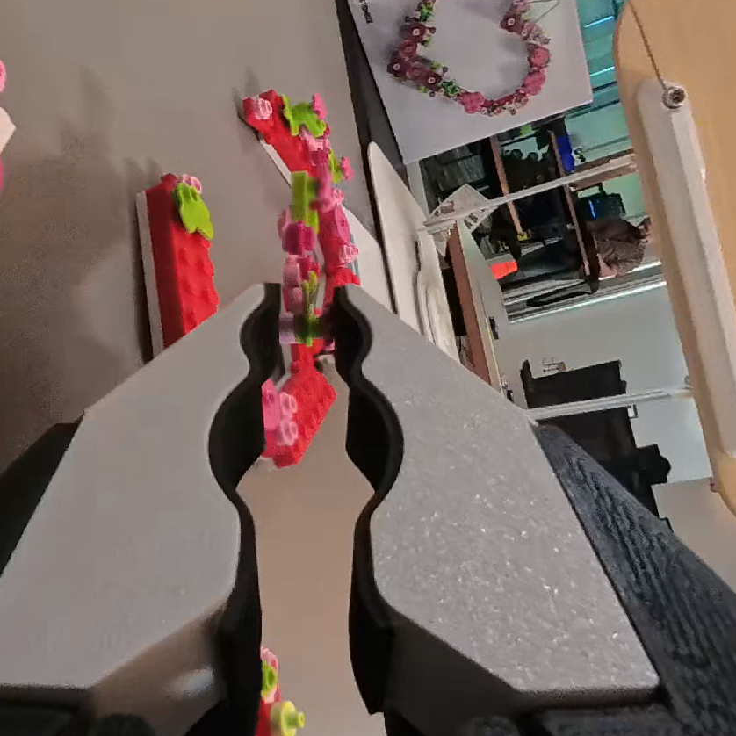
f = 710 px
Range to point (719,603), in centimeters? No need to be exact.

Somewhere near 8 cm.

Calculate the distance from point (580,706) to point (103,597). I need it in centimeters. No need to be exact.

My estimate is 5 cm.

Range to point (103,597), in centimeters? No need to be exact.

Its depth is about 7 cm.

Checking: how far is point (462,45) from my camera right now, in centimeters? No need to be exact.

Its depth is about 49 cm.

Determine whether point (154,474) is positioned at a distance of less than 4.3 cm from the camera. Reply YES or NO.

NO

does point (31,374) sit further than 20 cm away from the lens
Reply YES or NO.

NO

